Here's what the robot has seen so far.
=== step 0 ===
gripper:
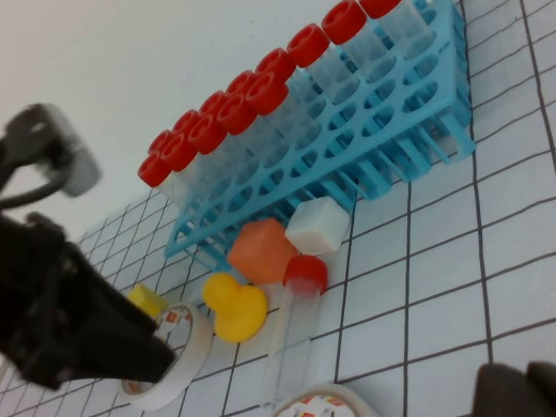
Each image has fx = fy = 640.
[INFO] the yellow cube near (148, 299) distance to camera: 536 millimeters.
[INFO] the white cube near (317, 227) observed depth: 429 millimeters.
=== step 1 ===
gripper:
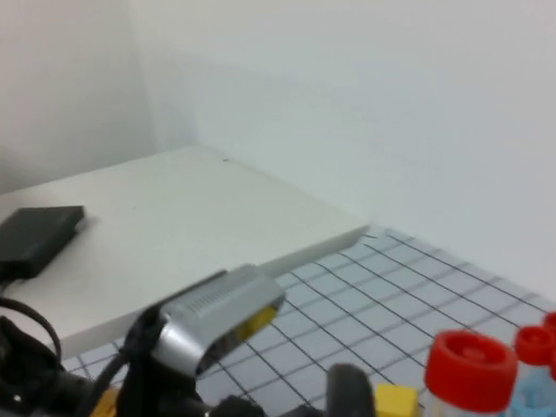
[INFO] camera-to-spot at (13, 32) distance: 1333 millimeters.
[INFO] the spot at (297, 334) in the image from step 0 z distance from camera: 407 millimeters.
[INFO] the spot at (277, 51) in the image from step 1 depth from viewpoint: 1008 millimeters.
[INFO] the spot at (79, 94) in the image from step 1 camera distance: 1461 millimeters.
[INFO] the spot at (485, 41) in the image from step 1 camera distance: 664 millimeters.
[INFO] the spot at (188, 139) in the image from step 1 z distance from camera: 1424 millimeters.
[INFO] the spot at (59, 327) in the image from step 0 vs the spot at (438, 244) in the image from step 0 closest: The spot at (59, 327) in the image from step 0.
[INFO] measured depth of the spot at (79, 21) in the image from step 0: 651 millimeters.
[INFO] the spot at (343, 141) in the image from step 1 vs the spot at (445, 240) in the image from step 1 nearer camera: The spot at (445, 240) in the image from step 1.
